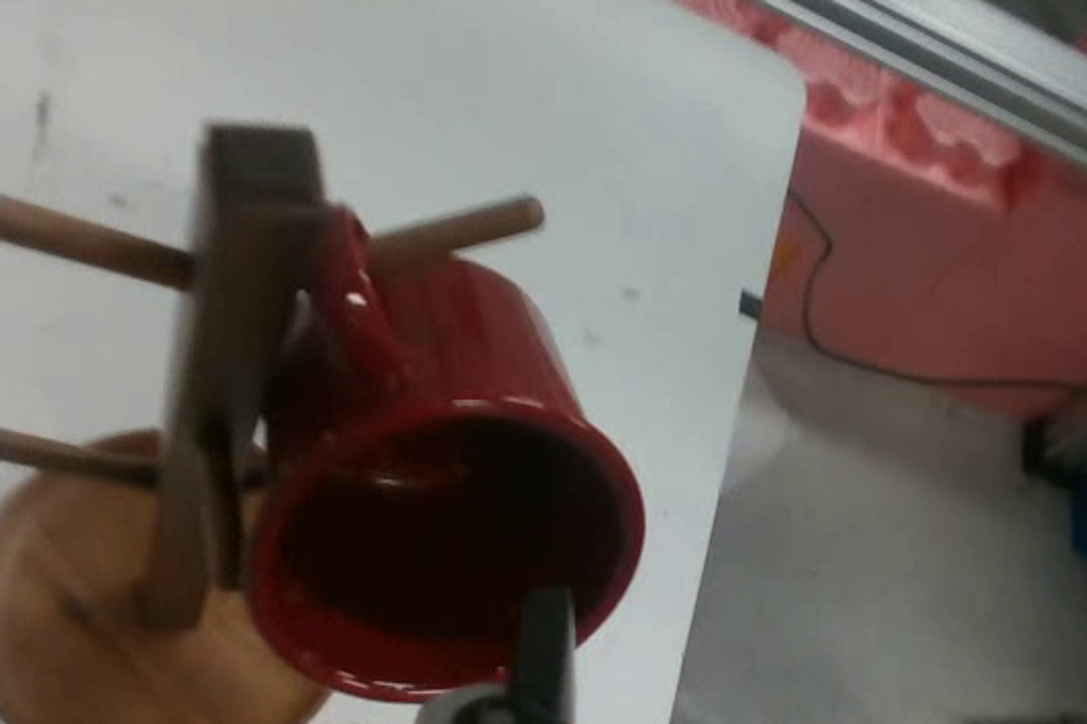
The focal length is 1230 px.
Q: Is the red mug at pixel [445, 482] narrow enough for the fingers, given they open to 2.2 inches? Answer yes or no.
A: no
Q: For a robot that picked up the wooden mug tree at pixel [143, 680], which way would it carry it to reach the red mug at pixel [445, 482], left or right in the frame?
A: right
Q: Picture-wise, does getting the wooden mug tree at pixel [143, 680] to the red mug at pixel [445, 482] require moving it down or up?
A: up
